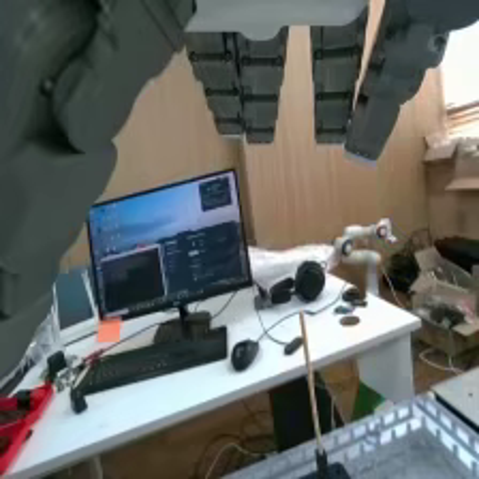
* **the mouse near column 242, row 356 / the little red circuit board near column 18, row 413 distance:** 61.2 cm
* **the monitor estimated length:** 53.8 cm
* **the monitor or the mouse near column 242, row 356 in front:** the mouse
